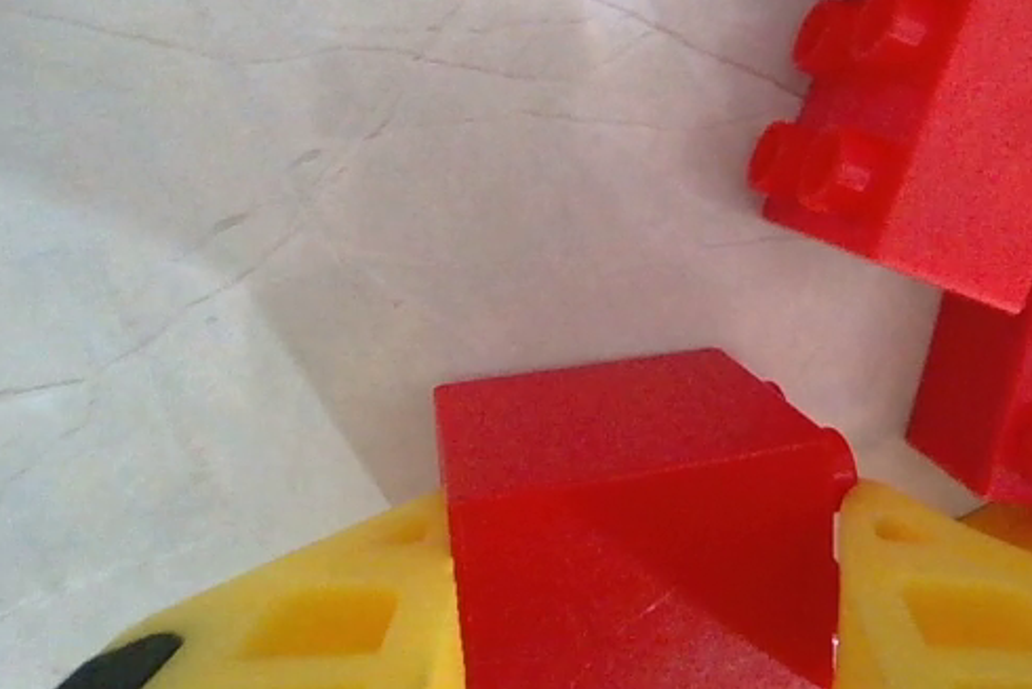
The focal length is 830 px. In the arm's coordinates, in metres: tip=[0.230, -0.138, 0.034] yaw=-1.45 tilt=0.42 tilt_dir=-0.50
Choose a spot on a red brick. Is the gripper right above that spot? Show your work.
Red brick: pixel (613, 489)
Going straight down, the gripper lands at: (649, 541)
Gap right in the picture: about -0.007 m
Gap up in the picture: about 0.012 m
Picture right, in the arm's axes = (cos(yaw), sin(yaw)) = (cos(-1.45), sin(-1.45)) = (0.121, -0.993)
Picture up, in the arm's axes = (-sin(yaw), cos(yaw)) = (0.993, 0.121)
Move = gap right * picture right + gap up * picture up = -0.007 * (0.121, -0.993) + 0.012 * (0.993, 0.121) = (0.011, 0.008) m
Target = tip + move = (0.230, -0.138) + (0.011, 0.008) = (0.241, -0.130) m
Length of the move = sqrt(0.011^2 + 0.008^2) = 0.014 m
Lined up (within 0.02 m)? 0.014 < 0.02, so yes
